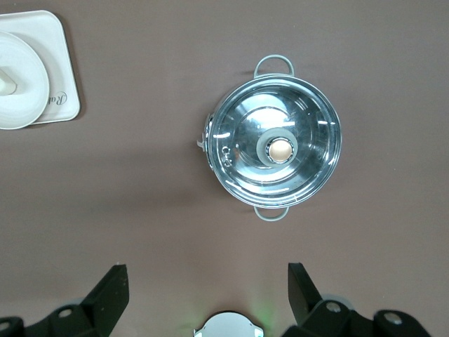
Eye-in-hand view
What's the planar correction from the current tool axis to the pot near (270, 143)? 0.086 meters right, then 0.069 meters up
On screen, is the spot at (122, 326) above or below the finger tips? below
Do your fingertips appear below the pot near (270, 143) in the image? yes
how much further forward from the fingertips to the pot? 0.289 meters
